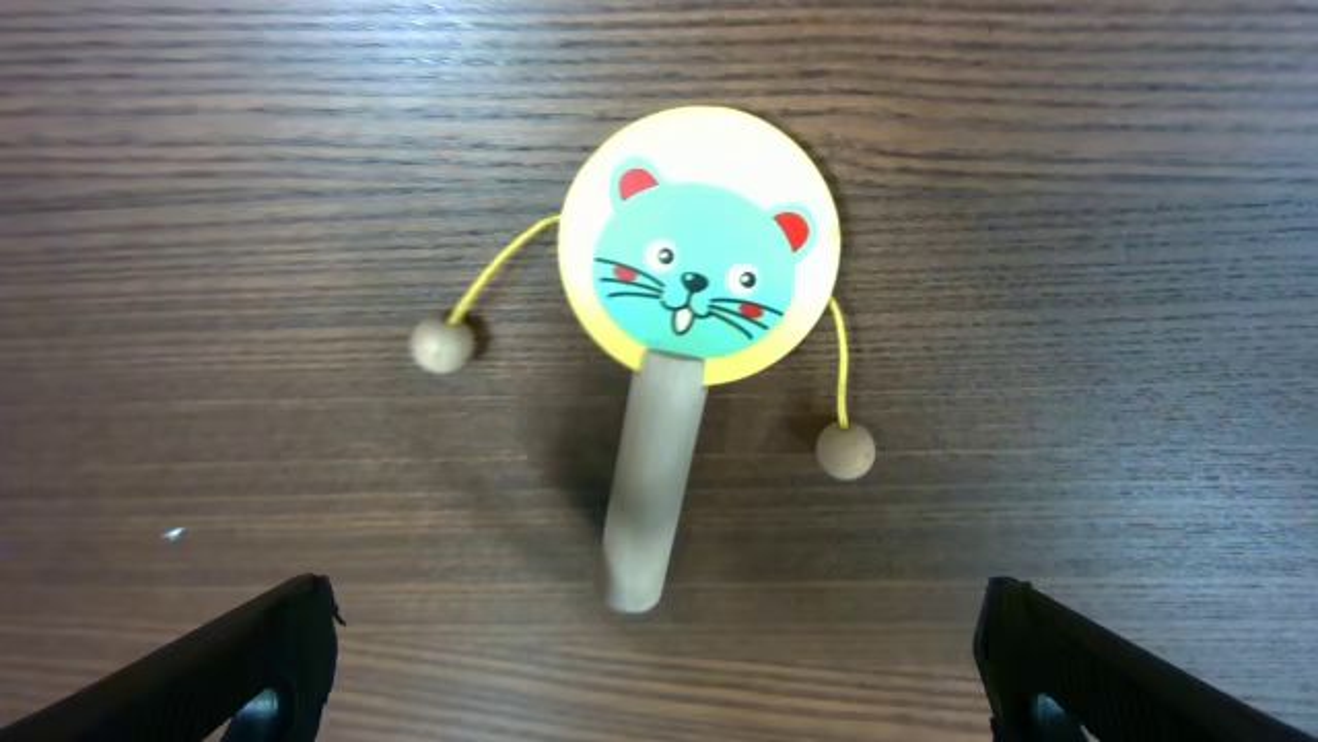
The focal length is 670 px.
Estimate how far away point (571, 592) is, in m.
0.168
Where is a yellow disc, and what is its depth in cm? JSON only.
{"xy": [697, 229], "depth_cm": 11.9}
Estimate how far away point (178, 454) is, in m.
0.162
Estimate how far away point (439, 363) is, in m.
0.134
